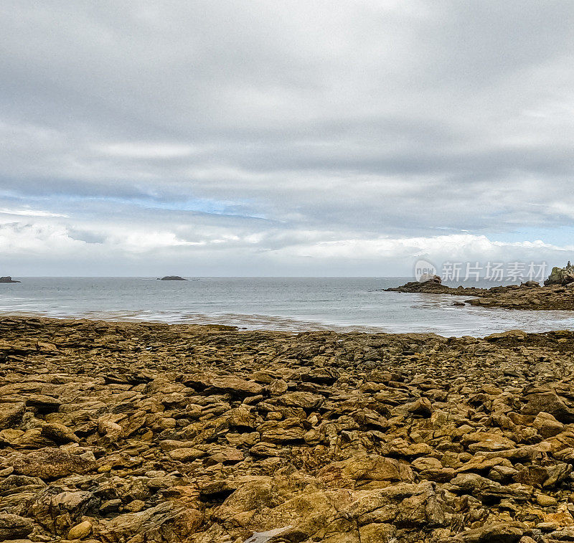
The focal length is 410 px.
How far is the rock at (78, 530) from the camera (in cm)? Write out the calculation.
Opposite edges: (67, 538), (92, 524)
Real size: about 34.2 cm
Apparent size = sqrt((92 - 67)^2 + (538 - 524)^2) = 29 px
Depth = focal length * real size / apparent size = 410 * 34.2 / 29 = 483.5 cm
